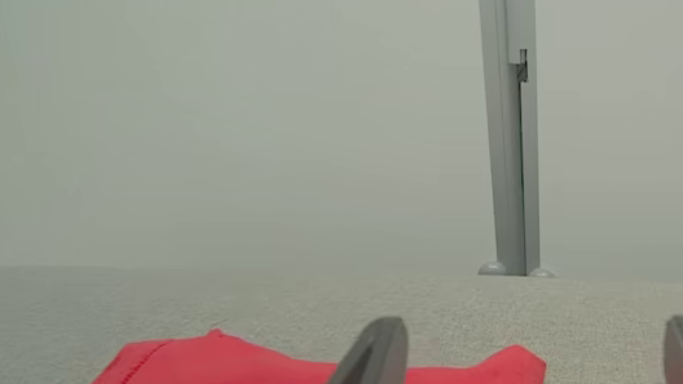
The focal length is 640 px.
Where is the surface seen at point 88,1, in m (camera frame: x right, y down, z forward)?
(-0.300, -0.230, 0.937)

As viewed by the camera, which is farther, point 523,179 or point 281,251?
point 281,251

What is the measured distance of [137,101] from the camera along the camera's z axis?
3.125ft

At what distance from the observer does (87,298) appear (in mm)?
553

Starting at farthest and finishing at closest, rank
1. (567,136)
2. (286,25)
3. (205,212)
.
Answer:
(205,212)
(286,25)
(567,136)

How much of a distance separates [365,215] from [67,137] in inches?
17.05

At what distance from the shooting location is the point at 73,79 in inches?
38.75

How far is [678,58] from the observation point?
62.6 cm

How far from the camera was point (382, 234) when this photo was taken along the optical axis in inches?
33.86

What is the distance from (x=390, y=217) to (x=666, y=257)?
0.353 meters

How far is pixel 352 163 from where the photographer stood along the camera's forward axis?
846 mm

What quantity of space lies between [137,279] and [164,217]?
1.400 ft

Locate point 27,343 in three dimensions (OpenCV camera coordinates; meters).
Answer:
(-0.199, 0.101, 0.475)

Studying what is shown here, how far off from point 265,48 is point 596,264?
476 mm

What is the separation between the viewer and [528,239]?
766 millimetres

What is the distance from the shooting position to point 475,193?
2.588ft

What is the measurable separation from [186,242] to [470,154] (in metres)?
0.440

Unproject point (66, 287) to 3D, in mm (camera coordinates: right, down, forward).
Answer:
(-214, 80, 584)

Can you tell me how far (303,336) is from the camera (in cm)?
41.5

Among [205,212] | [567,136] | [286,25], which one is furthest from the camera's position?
[205,212]

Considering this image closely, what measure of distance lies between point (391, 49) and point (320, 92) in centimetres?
10.8

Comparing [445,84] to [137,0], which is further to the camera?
[137,0]
